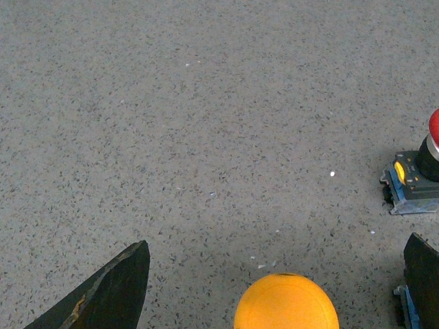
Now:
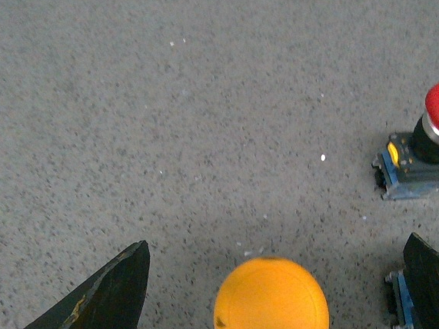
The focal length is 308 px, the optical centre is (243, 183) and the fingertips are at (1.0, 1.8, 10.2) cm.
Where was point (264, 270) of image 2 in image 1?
[279, 284]
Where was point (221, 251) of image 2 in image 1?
[236, 264]
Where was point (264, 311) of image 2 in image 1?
[281, 323]
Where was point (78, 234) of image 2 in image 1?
[102, 248]
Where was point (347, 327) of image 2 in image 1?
out of view
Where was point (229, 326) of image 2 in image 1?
out of view
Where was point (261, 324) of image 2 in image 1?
out of view
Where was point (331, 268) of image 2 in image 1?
[341, 281]
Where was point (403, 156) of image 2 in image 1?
[409, 174]
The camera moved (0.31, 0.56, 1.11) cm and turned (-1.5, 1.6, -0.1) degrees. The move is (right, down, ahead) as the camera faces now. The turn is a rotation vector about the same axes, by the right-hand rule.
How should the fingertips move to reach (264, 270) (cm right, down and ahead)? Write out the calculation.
Same point in image 1: (279, 284)
Lens distortion: small
Without the rotation = (279, 284) rotated by (1.5, -1.6, 0.1) degrees = (270, 275)
Disparity in x = 270 − 264 = 6 px, too small to triangulate
Depth ≈ 10.3 cm
Right of the camera = (x − centre x) × depth / focal length = (264 − 243) × 10.3 / 308 = 0.7 cm
Down from the camera = (y − centre y) × depth / focal length = (270 − 183) × 10.3 / 308 = 2.9 cm
From the fingertips = (right, down, depth) − fingertips = (0.7, 2.9, 10.3) − (1.0, 1.8, 10.2) = (-0.3, 1.1, 0.1) cm
Between the fingers? maybe
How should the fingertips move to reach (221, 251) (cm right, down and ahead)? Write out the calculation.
Same point in image 1: (236, 264)
Lens distortion: small
Without the rotation = (236, 264) rotated by (1.5, -1.6, 0.1) degrees = (227, 255)
Disparity in x = 227 − 221 = 6 px, too small to triangulate
Depth ≈ 18.4 cm
Right of the camera = (x − centre x) × depth / focal length = (221 − 243) × 18.4 / 308 = -1.3 cm
Down from the camera = (y − centre y) × depth / focal length = (251 − 183) × 18.4 / 308 = 4.1 cm
From the fingertips = (right, down, depth) − fingertips = (-1.3, 4.1, 18.4) − (1.0, 1.8, 10.2) = (-2.3, 2.3, 8.2) cm
Between the fingers? no
